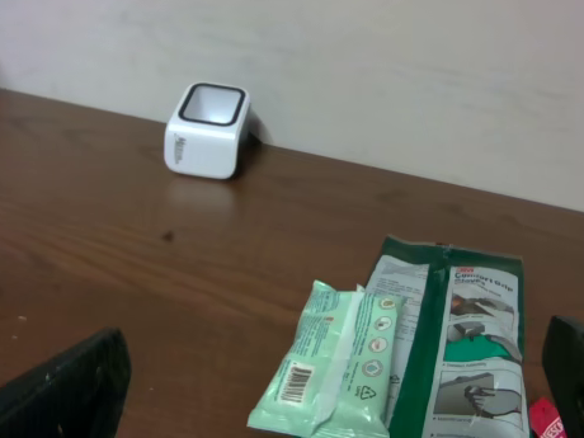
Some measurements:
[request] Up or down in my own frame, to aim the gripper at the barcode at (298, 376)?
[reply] down
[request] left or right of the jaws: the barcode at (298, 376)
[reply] left
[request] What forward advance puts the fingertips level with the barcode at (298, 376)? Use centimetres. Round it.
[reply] ~12 cm
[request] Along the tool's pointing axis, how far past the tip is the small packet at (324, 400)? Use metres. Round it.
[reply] ~0.10 m
